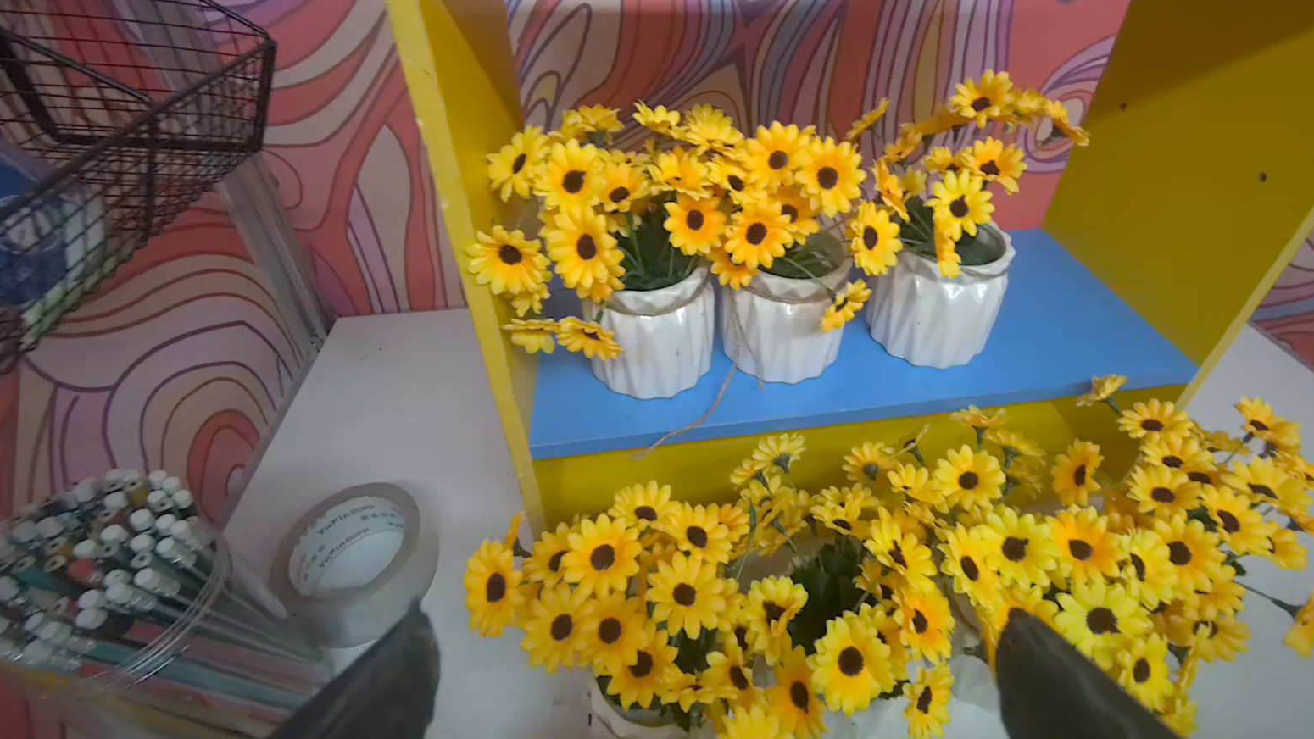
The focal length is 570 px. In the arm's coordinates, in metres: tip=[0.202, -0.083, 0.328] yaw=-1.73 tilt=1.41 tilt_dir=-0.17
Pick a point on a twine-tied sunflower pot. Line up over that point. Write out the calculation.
Twine-tied sunflower pot: pixel (661, 324)
Spot straight below the gripper: below the image
Error right in the image: about -0.026 m
Error up in the image: about 0.235 m
Image right, in the arm's axes = (cos(yaw), sin(yaw)) = (cos(-1.73), sin(-1.73)) = (-0.159, -0.987)
Image up, in the arm's axes = (-sin(yaw), cos(yaw)) = (0.987, -0.159)
Move = error right * image right + error up * image up = -0.026 * (-0.159, -0.987) + 0.235 * (0.987, -0.159) = (0.236, -0.012) m
New position = tip + move = (0.202, -0.083) + (0.236, -0.012) = (0.438, -0.095) m
Length of the move = sqrt(0.236^2 + (-0.012)^2) = 0.236 m
Lined up before moving (within 0.02 m)? 0.236 >= 0.02, so no
